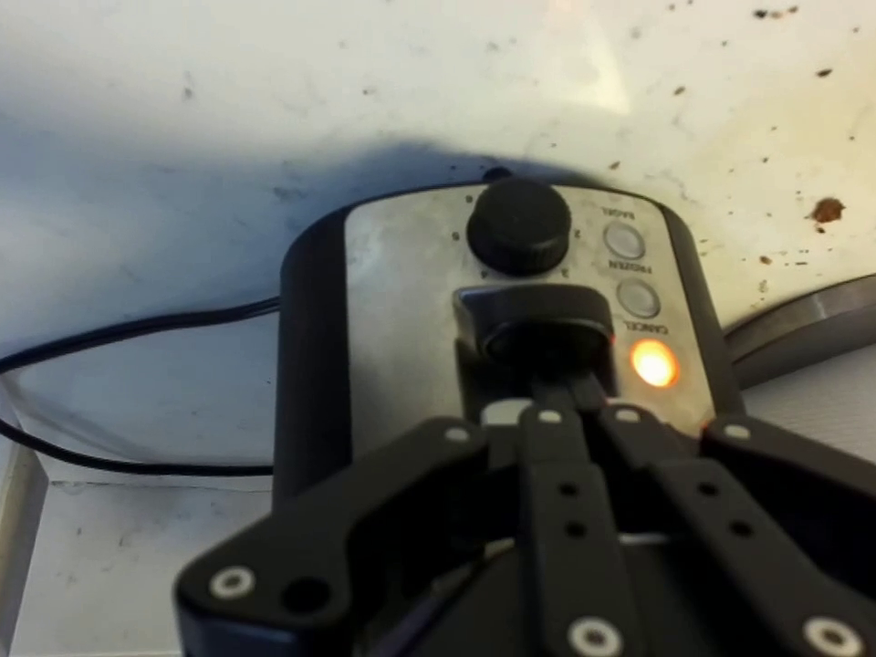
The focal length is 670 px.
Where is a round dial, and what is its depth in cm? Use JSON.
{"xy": [519, 228], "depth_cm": 18.1}
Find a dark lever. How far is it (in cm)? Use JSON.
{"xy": [536, 310], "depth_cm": 16.9}
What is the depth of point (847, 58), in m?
0.19
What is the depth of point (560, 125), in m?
0.21
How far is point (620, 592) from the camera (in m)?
0.07
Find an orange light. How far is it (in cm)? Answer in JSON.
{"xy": [654, 364], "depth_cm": 18.1}
